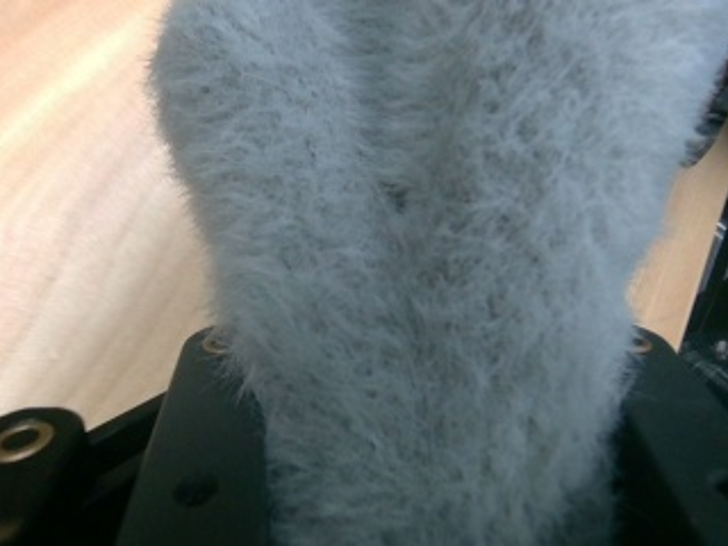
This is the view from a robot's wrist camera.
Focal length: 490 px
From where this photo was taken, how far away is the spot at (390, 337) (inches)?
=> The camera is 2.4 in from the spot at (390, 337).
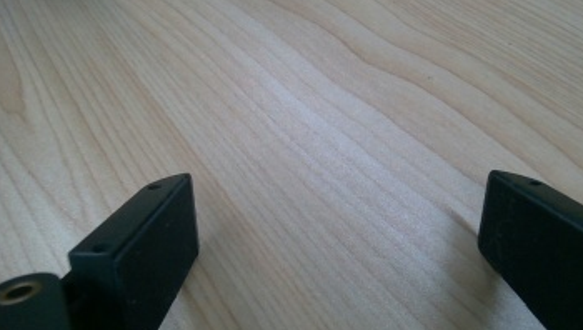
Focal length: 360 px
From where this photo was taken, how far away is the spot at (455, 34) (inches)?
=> The camera is 5.5 in from the spot at (455, 34).
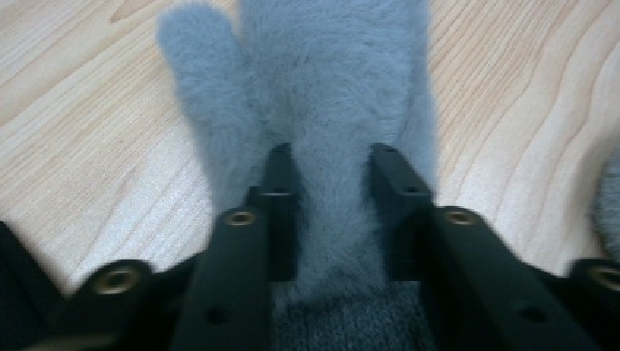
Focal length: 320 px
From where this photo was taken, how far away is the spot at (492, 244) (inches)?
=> The camera is 2.5 in from the spot at (492, 244).
